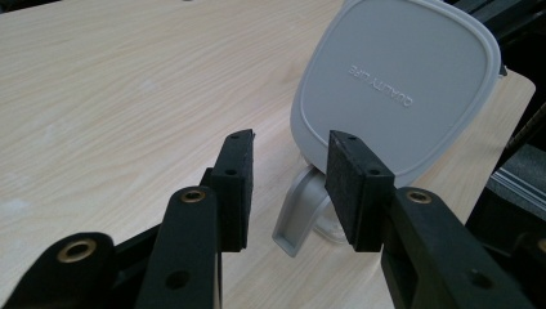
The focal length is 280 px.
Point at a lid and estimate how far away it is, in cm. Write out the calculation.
Location: (401, 76)
Edge pixels: (314, 52), (464, 127)
Span in pixels = sqrt((464 - 314)**2 + (127 - 52)**2) = 168 px
True span ~ 8.9 cm
Depth = focal length * true span / span in pixels = 280 * 8.9 / 168 = 14.8 cm
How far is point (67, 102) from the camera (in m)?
0.297
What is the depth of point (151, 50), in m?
0.367
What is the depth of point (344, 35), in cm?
16.0
